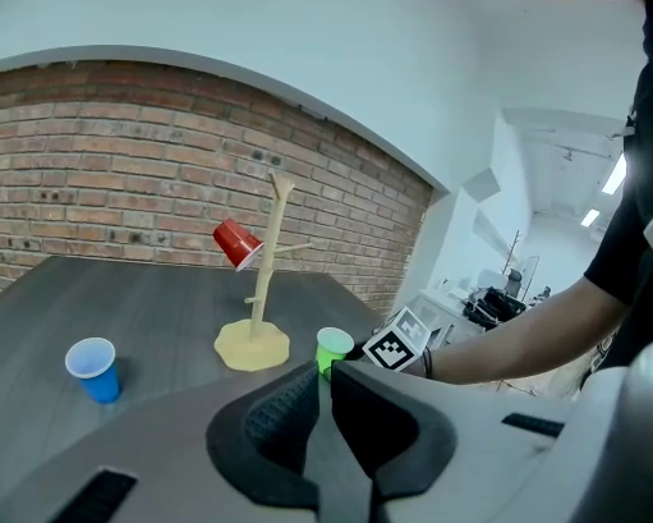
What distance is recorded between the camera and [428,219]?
1.283 m

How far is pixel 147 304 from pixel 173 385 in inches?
10.44

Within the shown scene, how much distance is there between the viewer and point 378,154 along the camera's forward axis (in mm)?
923

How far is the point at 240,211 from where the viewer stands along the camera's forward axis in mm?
692

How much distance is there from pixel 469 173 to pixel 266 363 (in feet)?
4.829

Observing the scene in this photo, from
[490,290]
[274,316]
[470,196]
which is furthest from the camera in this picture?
[470,196]

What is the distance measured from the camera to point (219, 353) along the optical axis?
328 millimetres

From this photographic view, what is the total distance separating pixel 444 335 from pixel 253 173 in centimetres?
204.1

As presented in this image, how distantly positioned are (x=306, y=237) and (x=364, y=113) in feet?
1.898

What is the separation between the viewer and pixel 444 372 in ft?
0.848

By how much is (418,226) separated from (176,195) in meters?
1.389

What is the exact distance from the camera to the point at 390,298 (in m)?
1.416

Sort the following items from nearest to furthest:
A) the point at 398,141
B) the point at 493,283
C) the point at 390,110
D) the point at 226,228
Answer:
the point at 226,228, the point at 390,110, the point at 398,141, the point at 493,283

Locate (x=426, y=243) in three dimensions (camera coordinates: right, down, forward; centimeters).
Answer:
(70.6, -12.9, 129.0)

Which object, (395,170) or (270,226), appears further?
(395,170)

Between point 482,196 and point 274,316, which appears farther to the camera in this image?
point 482,196

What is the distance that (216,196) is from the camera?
628 millimetres

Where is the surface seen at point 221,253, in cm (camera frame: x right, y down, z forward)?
(-40.9, -3.1, 70.4)

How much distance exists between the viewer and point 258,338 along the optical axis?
1.324ft

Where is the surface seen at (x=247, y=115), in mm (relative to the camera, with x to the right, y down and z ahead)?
(-283, -528, 578)

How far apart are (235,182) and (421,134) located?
90.6 cm

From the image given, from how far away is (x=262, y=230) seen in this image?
0.762 meters

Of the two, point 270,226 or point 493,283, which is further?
point 493,283
